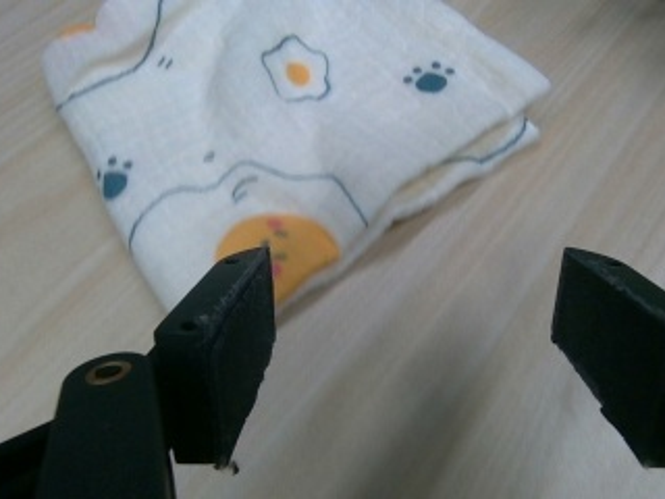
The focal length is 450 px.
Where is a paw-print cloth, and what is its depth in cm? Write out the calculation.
Position in the image: (279, 119)
Edges: (86, 153), (506, 153)
Apparent size = 506 − 86 = 420 px
True size ≈ 15.0 cm
Depth = focal length × true size ÷ apparent size = 450 × 15.0 ÷ 420 = 16.1 cm
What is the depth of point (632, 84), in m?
0.180
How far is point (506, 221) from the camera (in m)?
0.155
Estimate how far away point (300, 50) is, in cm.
17.8
